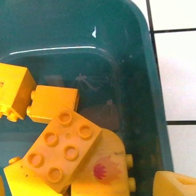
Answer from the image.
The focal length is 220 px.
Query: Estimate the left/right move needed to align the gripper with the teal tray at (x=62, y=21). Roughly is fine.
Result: Left: 1 cm.
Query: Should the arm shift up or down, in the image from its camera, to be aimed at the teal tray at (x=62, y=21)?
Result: Up.
